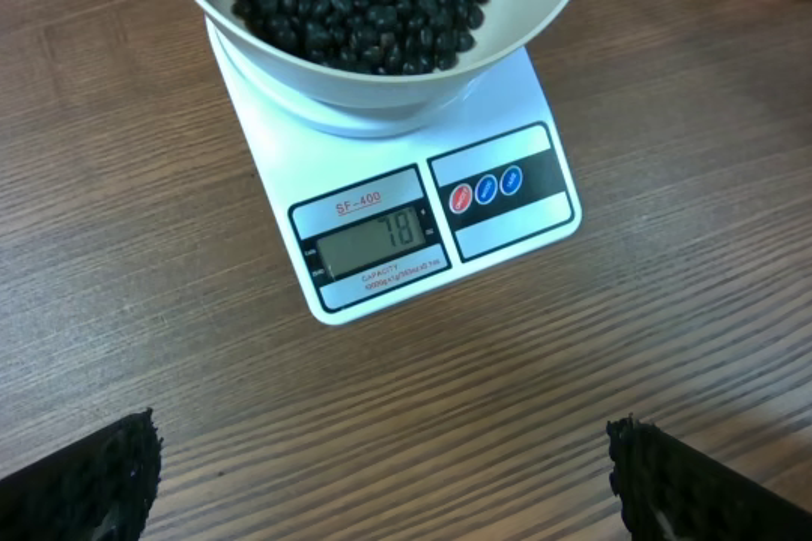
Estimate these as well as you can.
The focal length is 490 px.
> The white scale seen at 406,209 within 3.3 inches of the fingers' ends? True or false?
false
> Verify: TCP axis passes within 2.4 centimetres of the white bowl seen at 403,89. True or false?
false
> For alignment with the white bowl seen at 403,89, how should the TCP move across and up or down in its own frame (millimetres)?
right by 3 millimetres, up by 54 millimetres
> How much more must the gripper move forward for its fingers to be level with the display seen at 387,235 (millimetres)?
154 millimetres
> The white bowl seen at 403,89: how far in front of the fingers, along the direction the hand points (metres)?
0.111 metres
